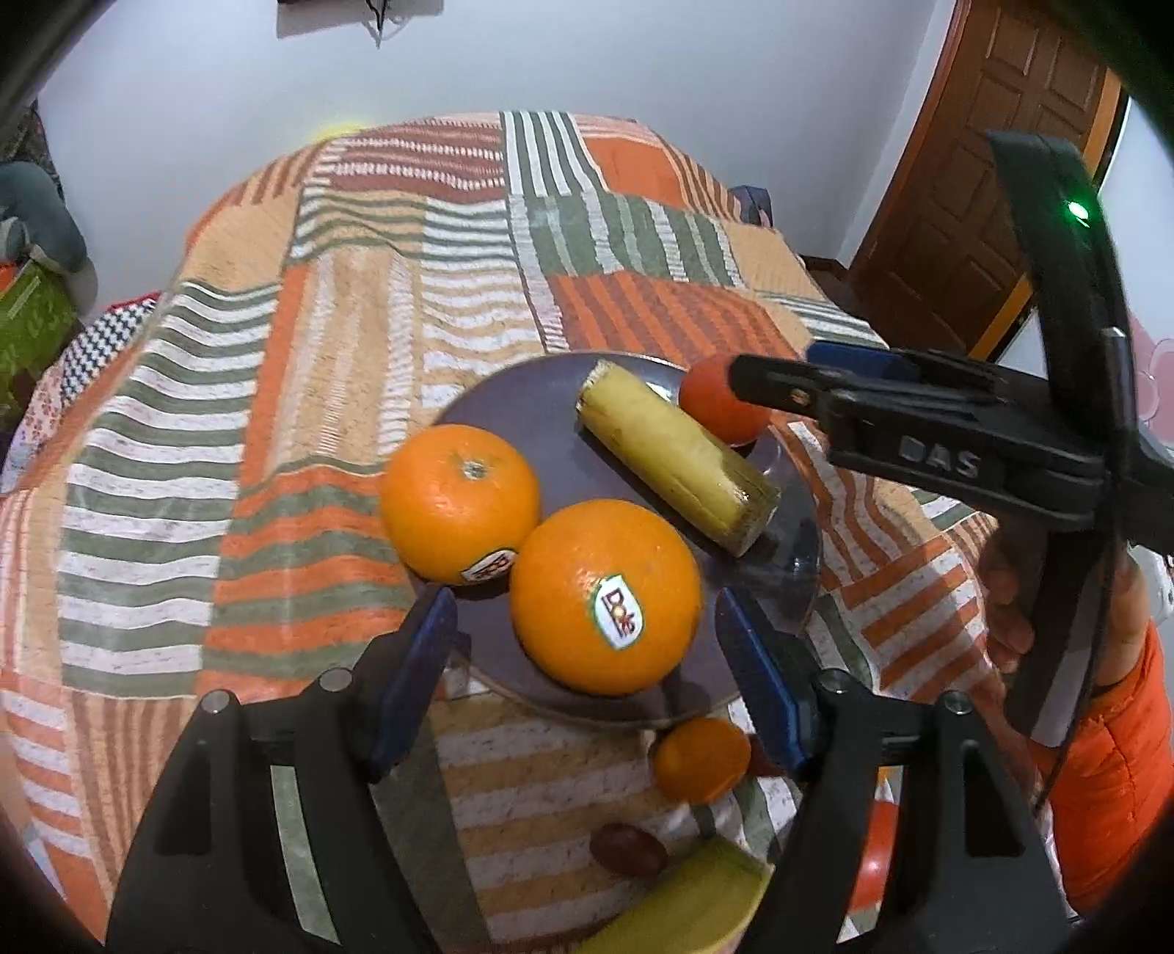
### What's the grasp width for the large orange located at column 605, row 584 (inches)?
2.4

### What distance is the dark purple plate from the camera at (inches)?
9.0

